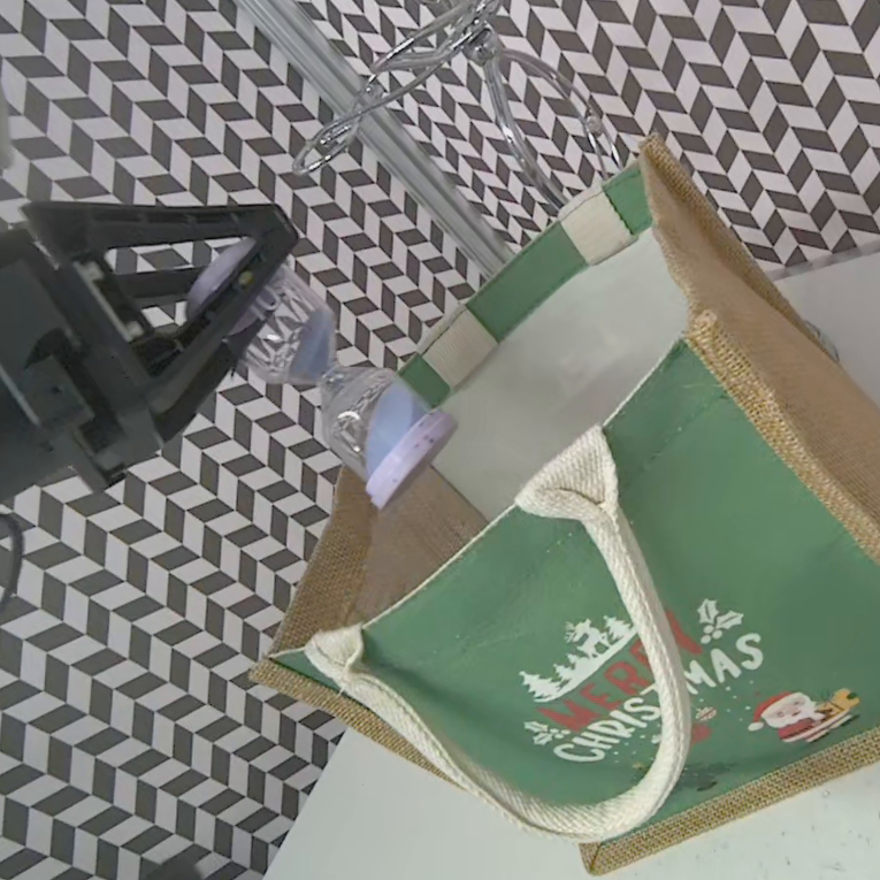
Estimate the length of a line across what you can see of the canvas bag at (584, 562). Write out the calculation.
Actual size ≈ 30.3 cm
Endpoints: (416, 357), (778, 798)
Apparent size = √((778 − 416)² + (798 − 357)²) = 571 px
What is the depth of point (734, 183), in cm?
66.5
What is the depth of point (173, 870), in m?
0.09
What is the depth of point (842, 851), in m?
0.36
